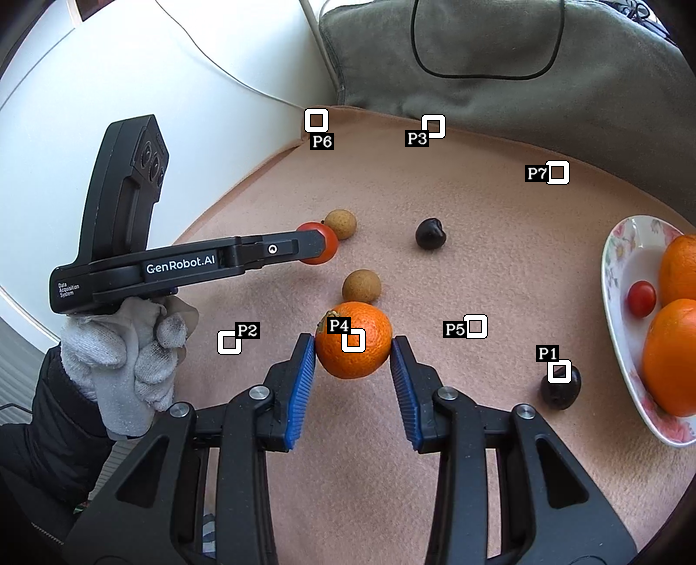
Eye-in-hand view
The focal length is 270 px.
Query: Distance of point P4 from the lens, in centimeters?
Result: 10.9 cm
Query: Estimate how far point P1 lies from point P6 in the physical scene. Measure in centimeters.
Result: 44.0 cm
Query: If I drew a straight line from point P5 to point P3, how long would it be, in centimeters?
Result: 27.0 cm
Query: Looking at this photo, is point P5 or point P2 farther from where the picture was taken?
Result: point P2
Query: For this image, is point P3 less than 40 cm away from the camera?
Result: yes
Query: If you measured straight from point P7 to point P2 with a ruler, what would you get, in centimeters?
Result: 34.8 cm
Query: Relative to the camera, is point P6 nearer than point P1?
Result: no
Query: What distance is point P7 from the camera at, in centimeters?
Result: 19.8 cm
